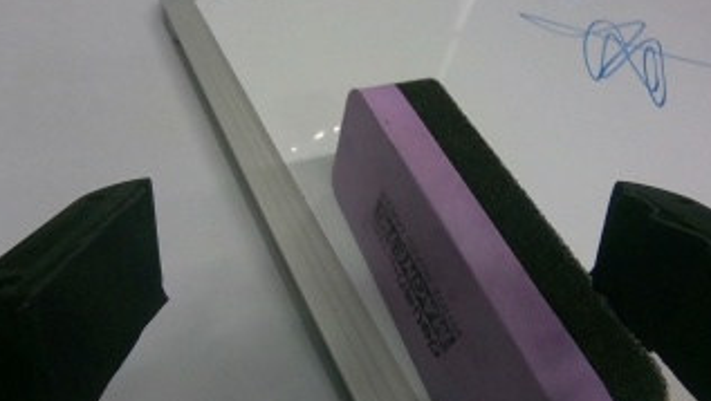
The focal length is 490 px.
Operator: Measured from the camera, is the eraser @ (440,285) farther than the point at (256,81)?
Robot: No.
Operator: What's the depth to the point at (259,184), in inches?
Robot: 7.1 inches.
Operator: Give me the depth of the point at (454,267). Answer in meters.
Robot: Somewhere near 0.121 meters.
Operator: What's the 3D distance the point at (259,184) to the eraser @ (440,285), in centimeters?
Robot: About 8.3 centimeters, straight-line.
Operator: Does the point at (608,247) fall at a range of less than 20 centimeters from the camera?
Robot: Yes.
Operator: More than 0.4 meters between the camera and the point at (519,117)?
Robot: No.
